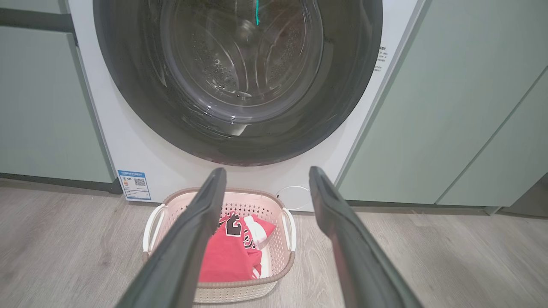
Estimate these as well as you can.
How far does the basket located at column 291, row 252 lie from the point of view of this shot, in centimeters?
43.9cm
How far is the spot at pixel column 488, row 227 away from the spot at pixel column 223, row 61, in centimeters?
122.8cm
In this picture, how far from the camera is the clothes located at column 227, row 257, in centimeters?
44.1cm
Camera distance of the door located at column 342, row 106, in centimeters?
43.7cm
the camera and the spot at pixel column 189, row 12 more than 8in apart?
yes
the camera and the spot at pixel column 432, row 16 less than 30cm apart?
no
